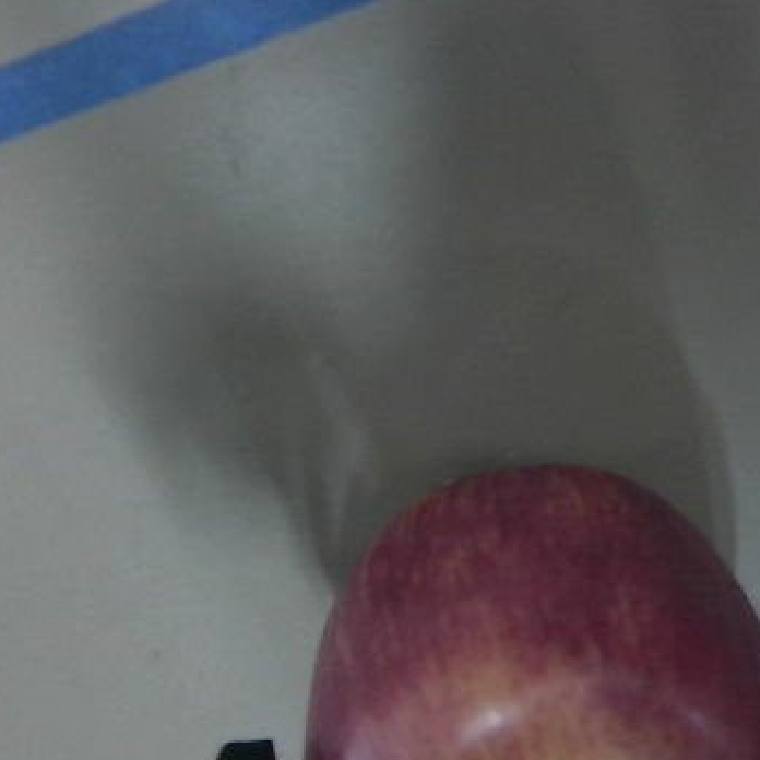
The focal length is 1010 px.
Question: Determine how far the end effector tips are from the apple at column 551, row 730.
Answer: 4.2cm

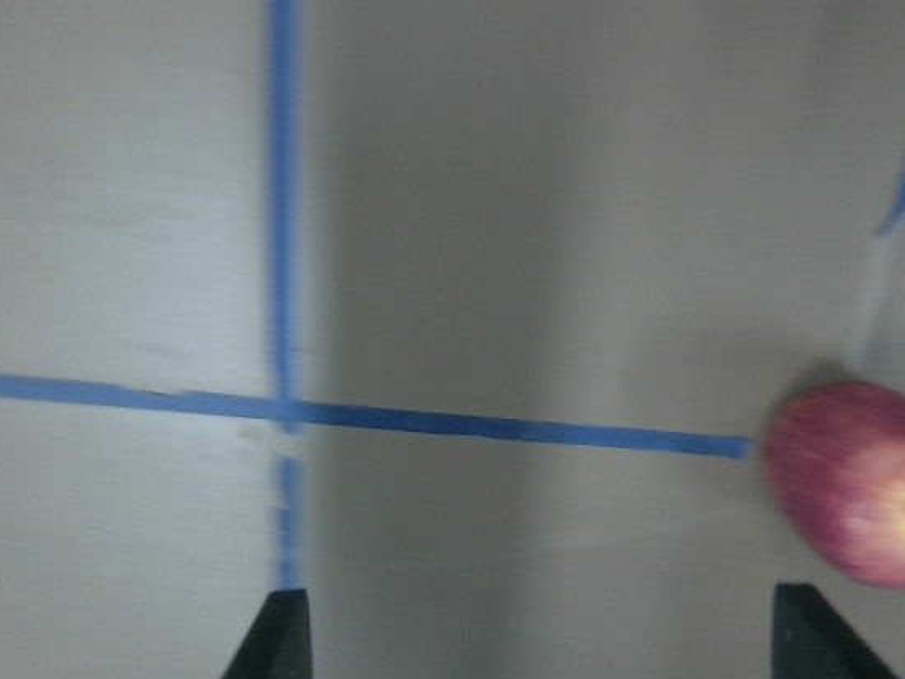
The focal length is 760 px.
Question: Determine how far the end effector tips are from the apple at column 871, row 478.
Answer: 18.1cm

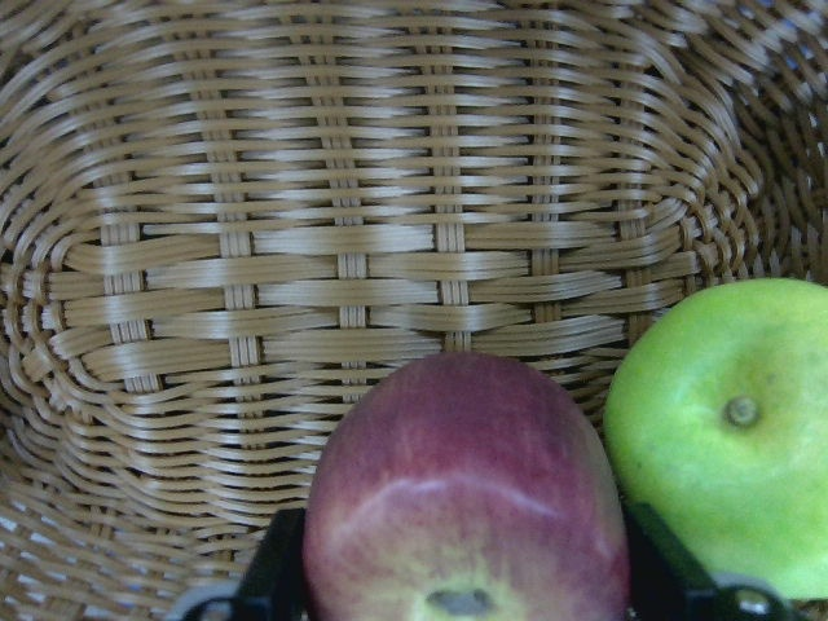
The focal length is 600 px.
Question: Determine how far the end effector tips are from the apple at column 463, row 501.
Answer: 4.6cm

